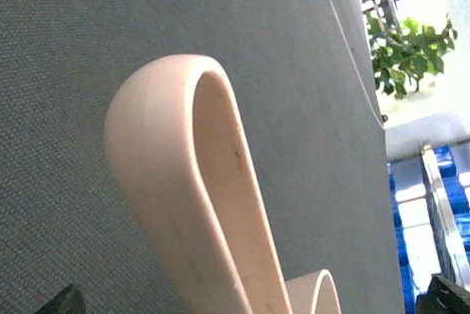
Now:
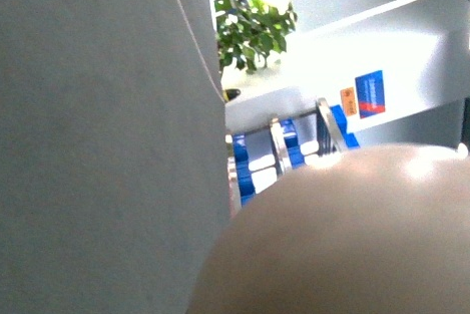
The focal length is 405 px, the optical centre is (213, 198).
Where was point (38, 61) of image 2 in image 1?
[261, 100]
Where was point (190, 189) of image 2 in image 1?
[364, 216]
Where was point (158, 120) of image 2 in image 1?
[336, 149]
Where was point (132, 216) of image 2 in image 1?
[326, 238]
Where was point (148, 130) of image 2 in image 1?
[330, 159]
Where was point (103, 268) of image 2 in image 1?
hidden
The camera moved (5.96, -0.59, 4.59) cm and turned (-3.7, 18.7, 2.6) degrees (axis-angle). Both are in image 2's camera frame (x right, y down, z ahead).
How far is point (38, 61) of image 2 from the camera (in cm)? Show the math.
In image 1: (261, 100)
Lens distortion: small
Corrected for the turn = (261, 100) rotated by (3.7, -18.7, -2.6) degrees = (122, 71)
Disparity in x = 122 − 38 = 84 px
Pixels from centre = 122 − 213 = -91 px
Depth = (focal length × move right − pixels from centre × move ahead) / disparity = (405 × 5.96 − (-91) × 4.59) / 84 = (2413.8 − (-417.69)) / 84 = 2831.49 / 84 = 33.7 cm
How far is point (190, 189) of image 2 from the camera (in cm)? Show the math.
In image 1: (364, 216)
Lens distortion: small
Corrected for the turn = (364, 216) rotated by (3.7, -18.7, -2.6) degrees = (225, 186)
Disparity in x = 225 − 190 = 35 px
Pixels from centre = 225 − 213 = 12 px
Depth = (focal length × move right − pixels from centre × move ahead) / disparity = (405 × 5.96 − 12 × 4.59) / 35 = (2413.8 − 55.08) / 35 = 2358.72 / 35 = 67.4 cm
